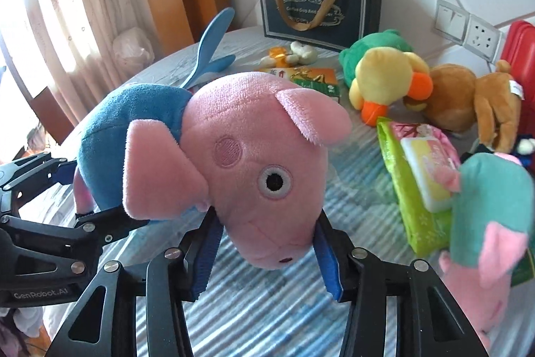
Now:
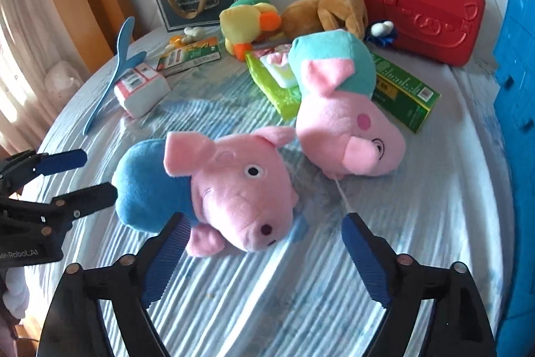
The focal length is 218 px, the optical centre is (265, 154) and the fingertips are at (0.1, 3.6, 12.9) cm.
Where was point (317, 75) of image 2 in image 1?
[496, 253]
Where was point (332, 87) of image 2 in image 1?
[501, 275]
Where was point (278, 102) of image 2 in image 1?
[419, 237]
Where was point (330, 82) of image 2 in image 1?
[503, 268]
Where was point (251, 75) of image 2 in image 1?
[384, 162]
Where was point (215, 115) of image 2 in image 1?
[324, 207]
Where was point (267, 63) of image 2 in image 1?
[413, 159]
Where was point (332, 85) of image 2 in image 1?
[502, 273]
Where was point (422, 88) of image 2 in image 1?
out of view
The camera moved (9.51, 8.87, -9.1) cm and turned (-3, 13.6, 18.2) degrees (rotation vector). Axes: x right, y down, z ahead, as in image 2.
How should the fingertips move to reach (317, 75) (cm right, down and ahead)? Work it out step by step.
Same point in image 1: (496, 253)
Lens distortion: too large to triangulate
Depth ≈ 19.3 cm
Right of the camera ≈ 4.9 cm
Down from the camera ≈ -7.5 cm
From the fingertips = (right, down, depth) − fingertips = (4.9, -7.5, 19.3) − (0.1, 3.6, 12.9) = (4.8, -11.1, 6.4) cm
If I closed now, would that point be between the fingertips? no
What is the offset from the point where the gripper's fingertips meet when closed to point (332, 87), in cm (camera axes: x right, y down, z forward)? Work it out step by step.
Same point in image 1: (501, 275)
Lens distortion: too large to triangulate
Depth ≈ 18.7 cm
Right of the camera ≈ 6.1 cm
Down from the camera ≈ -6.1 cm
From the fingertips = (right, down, depth) − fingertips = (6.1, -6.1, 18.7) − (0.1, 3.6, 12.9) = (6.0, -9.7, 5.8) cm
If I closed now, would that point be between the fingertips? no
